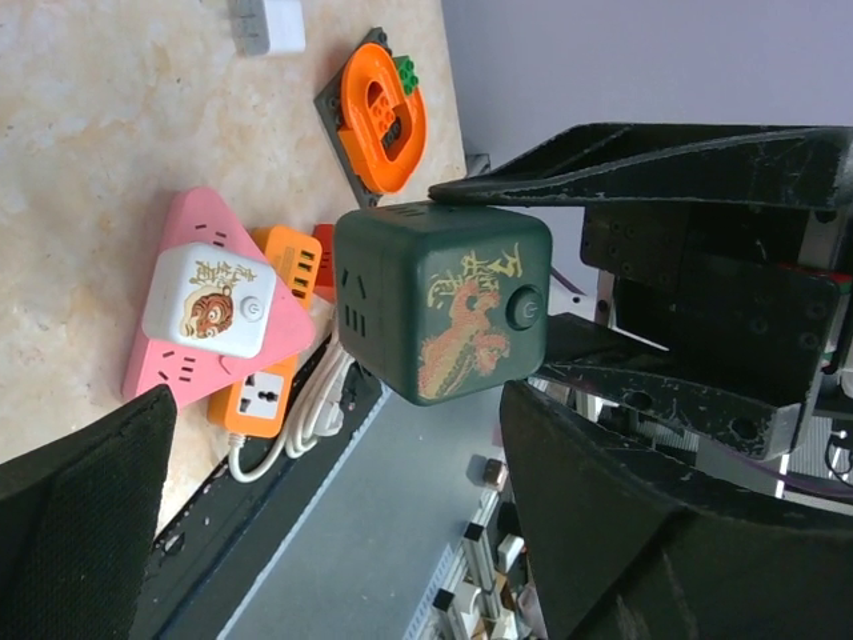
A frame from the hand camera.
(1) If the arm swaps the places of the pink power strip and the dark green cube plug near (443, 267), which way does the dark green cube plug travel in the image, right or left?
Solution: left
(2) If I tell you to grab whichever is farther left in the image, which do you take, the pink power strip or the dark green cube plug?
Solution: the pink power strip
